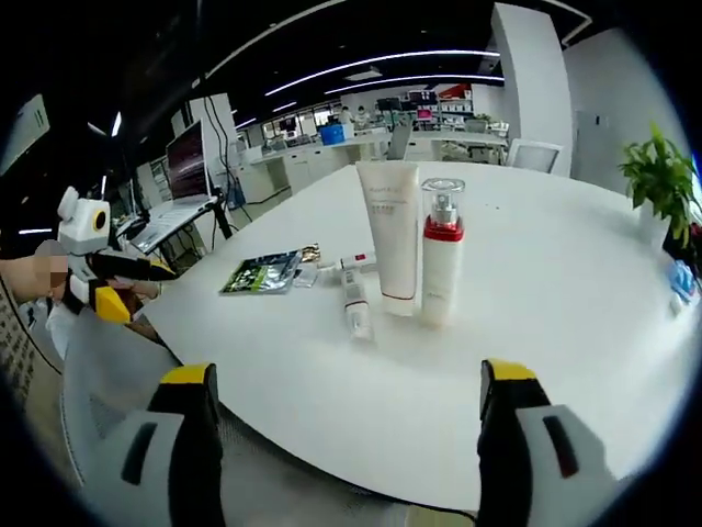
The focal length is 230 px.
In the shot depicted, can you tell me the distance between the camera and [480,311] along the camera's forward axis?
25.6 centimetres

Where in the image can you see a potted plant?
(658, 176)

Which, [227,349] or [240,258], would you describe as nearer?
[227,349]

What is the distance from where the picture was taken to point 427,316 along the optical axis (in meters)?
0.254

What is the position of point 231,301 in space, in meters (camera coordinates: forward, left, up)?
(0.371, 0.207, -0.068)

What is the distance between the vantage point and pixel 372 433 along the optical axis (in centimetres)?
16.8

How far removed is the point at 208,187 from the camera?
525mm

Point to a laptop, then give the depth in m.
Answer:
(181, 211), 0.550 m

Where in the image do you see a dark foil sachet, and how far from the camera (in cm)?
(263,272), 42.0 cm

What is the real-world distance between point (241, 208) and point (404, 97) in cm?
479.1

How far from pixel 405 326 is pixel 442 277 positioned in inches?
3.41

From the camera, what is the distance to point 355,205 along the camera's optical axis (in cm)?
63.1

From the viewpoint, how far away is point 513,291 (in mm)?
266

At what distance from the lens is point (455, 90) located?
4397 millimetres

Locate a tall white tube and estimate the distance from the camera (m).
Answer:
(389, 236), 0.224 m

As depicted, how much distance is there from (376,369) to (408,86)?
6784 mm

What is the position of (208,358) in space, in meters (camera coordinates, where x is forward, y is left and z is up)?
(0.268, 0.201, -0.137)

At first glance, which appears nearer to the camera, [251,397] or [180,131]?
[251,397]

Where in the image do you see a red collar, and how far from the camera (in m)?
(443, 232), 0.189 m

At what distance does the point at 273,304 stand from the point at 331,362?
0.150 metres

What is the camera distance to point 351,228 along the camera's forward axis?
1.674 feet

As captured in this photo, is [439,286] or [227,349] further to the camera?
[227,349]
